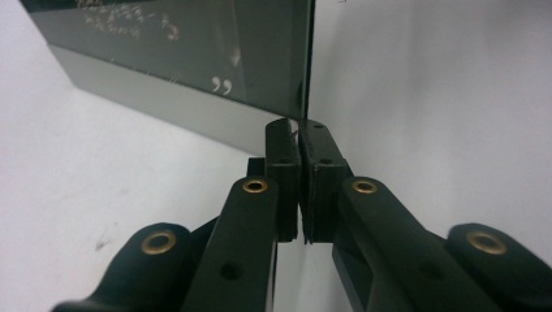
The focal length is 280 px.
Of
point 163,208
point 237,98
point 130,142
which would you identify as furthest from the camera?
point 130,142

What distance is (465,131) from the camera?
5.05 inches

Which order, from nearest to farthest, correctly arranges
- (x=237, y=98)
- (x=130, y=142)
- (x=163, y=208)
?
(x=237, y=98)
(x=163, y=208)
(x=130, y=142)

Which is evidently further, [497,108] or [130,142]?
[130,142]

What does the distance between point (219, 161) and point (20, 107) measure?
146mm

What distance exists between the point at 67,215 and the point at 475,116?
0.200m

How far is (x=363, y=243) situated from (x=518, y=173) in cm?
9.8

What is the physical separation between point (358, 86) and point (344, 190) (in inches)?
3.66

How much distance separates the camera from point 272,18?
0.080 m

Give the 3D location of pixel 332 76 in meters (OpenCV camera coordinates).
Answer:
(0.031, -0.044, 0.156)

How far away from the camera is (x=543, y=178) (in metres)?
0.114

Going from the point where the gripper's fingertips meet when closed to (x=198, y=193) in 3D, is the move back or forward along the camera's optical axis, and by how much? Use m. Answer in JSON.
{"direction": "forward", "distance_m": 0.024}

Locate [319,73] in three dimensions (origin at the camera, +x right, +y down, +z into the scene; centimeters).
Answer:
(2.4, -4.6, 15.8)

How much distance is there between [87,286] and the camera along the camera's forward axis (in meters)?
0.117

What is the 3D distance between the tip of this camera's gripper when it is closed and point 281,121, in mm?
10

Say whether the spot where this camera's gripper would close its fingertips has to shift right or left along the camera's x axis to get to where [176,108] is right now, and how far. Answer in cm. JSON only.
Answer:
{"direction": "left", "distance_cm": 5.5}

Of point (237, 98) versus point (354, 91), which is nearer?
point (237, 98)

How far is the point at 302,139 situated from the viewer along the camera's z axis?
0.302 feet

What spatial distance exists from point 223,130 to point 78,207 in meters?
0.081

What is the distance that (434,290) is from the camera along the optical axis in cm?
4.6

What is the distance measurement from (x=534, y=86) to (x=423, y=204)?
0.282 feet

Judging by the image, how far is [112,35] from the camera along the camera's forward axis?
13.7cm

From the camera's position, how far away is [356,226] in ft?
0.214

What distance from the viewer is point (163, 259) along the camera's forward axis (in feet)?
0.181

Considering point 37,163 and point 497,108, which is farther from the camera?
point 37,163

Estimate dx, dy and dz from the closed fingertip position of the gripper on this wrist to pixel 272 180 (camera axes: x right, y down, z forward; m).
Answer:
(-0.006, 0.011, -0.031)

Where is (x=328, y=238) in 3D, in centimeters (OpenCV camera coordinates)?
(1.6, 2.5, 8.4)
